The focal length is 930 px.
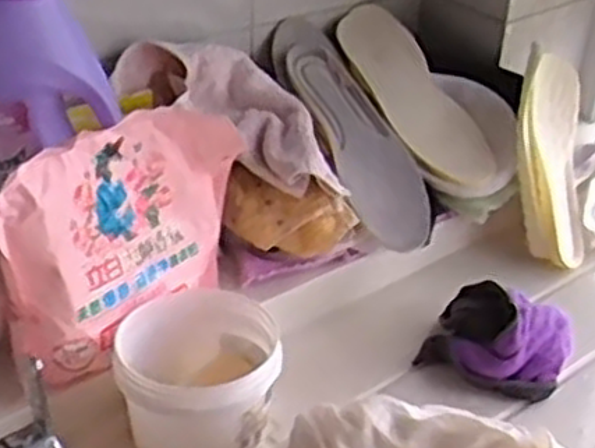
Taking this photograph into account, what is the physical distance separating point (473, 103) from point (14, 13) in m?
0.498

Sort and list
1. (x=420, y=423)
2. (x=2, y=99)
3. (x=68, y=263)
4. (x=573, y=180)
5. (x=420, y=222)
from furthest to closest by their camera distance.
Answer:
(x=573, y=180) → (x=420, y=222) → (x=2, y=99) → (x=68, y=263) → (x=420, y=423)

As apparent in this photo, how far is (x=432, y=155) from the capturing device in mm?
1008

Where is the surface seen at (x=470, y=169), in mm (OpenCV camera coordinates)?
(185, -58, 986)

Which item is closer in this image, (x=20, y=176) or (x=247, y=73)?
(x=20, y=176)

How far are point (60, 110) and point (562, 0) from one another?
0.740 m

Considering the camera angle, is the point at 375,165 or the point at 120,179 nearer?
the point at 120,179

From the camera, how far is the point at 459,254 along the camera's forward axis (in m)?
0.968

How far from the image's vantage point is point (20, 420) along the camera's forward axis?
2.285ft

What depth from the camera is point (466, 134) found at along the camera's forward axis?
1.007 meters

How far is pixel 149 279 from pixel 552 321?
1.182 feet

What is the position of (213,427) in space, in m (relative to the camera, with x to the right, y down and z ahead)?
(-0.062, 0.152, 0.699)

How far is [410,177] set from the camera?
95.3cm

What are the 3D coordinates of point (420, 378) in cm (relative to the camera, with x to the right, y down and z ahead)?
(11.1, 14.0, 83.3)

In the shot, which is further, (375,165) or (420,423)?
(375,165)

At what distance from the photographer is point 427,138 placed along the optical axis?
3.332ft

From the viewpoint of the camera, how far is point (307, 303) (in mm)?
944

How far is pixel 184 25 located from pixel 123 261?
2.678 ft

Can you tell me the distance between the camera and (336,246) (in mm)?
878

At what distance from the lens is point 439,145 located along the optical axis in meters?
1.010

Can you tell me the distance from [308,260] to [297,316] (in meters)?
0.070

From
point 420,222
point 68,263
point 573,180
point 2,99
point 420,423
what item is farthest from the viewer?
point 573,180

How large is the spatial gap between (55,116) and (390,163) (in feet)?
1.103
